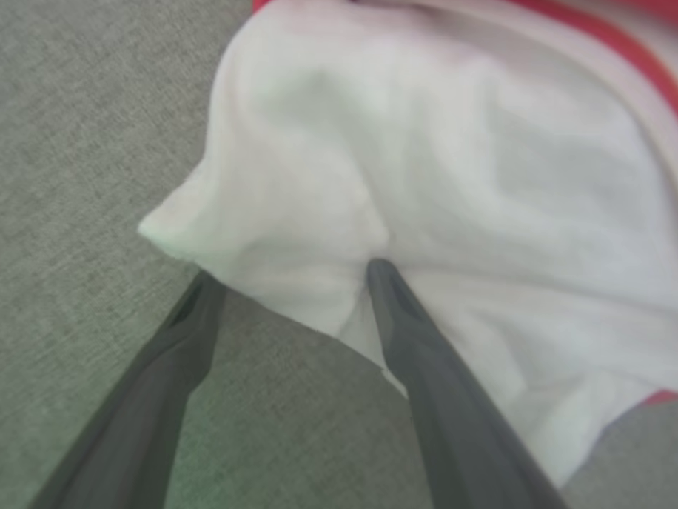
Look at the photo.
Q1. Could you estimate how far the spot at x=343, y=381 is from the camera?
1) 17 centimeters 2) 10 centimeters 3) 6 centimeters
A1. 2)

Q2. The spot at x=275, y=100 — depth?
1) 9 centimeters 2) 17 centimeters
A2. 1)

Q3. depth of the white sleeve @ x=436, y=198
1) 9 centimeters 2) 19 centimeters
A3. 1)

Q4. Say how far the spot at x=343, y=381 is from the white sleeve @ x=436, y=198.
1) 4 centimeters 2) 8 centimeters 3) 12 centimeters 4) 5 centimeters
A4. 4)

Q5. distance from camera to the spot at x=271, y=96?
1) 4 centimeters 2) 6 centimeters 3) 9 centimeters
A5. 3)

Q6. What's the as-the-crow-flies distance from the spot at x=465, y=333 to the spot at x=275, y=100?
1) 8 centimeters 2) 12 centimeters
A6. 1)

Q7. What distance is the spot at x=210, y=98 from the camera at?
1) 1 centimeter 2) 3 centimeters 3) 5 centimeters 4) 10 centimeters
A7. 4)

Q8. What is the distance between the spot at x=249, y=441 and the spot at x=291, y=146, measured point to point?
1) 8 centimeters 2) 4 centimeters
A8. 1)

